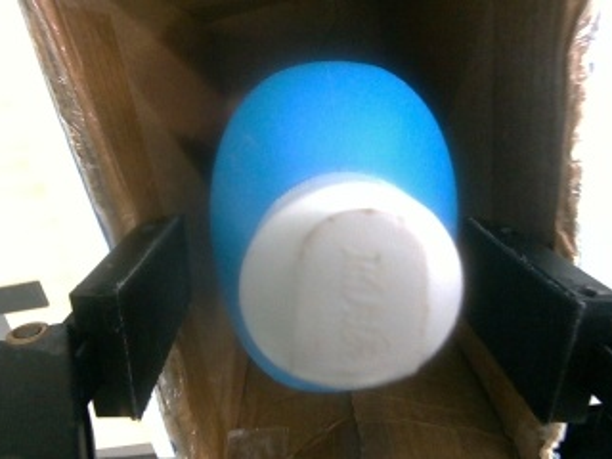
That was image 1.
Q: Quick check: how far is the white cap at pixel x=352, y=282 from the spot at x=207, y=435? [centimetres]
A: Approximately 9.2 centimeters
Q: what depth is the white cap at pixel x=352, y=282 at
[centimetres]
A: Approximately 5.1 centimeters
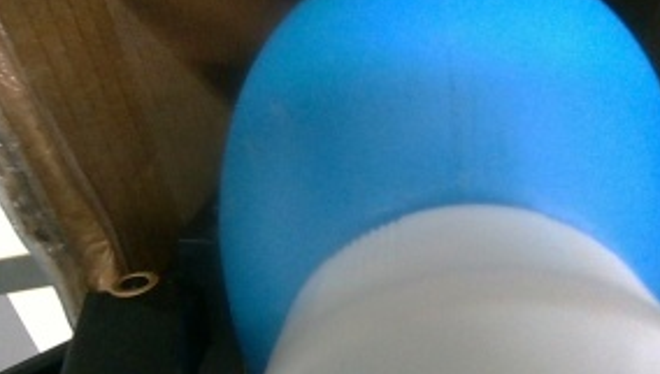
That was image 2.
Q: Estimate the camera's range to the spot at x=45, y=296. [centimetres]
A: Approximately 30.0 centimeters
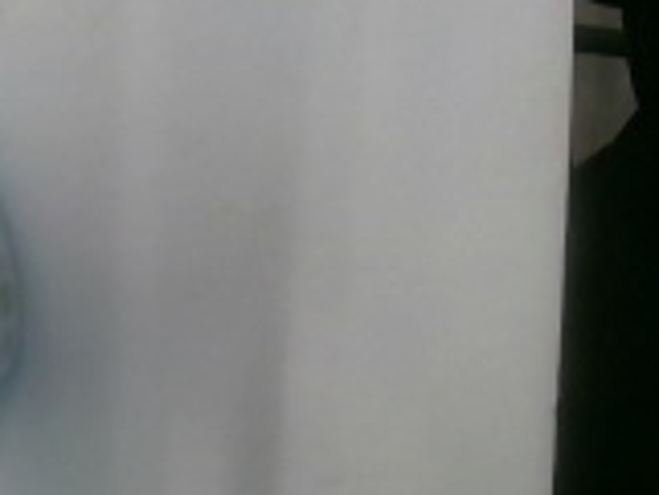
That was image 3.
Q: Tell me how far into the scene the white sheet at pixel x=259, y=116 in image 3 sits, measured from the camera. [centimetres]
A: Approximately 24.3 centimeters
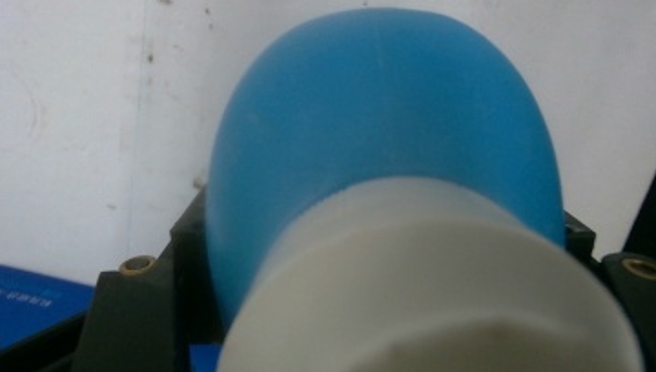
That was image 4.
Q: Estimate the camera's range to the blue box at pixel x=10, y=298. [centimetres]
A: Approximately 22.9 centimeters
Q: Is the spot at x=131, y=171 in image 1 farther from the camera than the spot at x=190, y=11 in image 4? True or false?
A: False
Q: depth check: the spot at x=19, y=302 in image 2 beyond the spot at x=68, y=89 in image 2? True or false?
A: True
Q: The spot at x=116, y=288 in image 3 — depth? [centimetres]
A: Approximately 24.3 centimeters
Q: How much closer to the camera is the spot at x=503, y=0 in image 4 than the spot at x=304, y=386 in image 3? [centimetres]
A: 4.6 centimeters
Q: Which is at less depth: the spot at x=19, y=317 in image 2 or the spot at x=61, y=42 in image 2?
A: The spot at x=61, y=42 in image 2
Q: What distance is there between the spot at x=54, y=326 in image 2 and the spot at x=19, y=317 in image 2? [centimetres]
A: Approximately 3.8 centimeters
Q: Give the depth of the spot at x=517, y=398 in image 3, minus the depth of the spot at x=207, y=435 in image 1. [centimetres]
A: 13.9 centimeters
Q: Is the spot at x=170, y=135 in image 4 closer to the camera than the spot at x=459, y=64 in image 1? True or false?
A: False
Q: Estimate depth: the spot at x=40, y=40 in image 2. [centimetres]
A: Approximately 6.3 centimeters
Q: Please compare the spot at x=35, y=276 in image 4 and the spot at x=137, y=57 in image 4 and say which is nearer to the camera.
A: The spot at x=137, y=57 in image 4
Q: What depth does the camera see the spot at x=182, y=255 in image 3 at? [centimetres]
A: Approximately 24.4 centimeters
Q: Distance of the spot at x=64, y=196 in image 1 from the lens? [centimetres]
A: Approximately 25.7 centimeters
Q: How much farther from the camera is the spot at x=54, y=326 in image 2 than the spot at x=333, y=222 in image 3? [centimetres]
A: 6.1 centimeters
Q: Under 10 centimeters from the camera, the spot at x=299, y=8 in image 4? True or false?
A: False
